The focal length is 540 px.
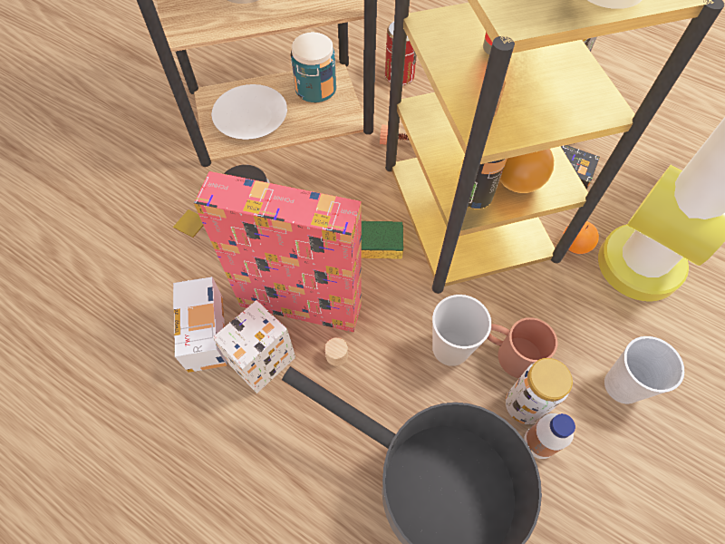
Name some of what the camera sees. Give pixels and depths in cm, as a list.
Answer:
- box [256, 345]: 76.5 cm
- cup [459, 328]: 88.5 cm
- jar [314, 67]: 106.9 cm
- pot [449, 471]: 79.3 cm

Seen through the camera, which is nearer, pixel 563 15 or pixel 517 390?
pixel 563 15

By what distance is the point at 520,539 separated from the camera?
0.67 m

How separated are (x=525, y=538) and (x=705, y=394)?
419 millimetres

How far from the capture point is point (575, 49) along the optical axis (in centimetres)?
74.5

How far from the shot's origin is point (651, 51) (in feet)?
4.09

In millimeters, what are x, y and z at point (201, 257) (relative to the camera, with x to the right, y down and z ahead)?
(-290, -25, 974)

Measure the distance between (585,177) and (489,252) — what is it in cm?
25.6

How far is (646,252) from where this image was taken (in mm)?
877

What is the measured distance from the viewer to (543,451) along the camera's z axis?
76.8 cm

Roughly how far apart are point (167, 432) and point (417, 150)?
23.15 inches

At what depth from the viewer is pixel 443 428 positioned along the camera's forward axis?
0.82 meters

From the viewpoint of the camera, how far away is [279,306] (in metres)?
0.89

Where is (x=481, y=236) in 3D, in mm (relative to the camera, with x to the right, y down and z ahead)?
(217, -65, 981)

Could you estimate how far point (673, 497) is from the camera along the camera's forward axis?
0.78m

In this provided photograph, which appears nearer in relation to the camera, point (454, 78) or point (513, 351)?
point (454, 78)

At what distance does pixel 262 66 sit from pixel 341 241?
72.9 centimetres

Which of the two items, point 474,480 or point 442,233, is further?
point 442,233
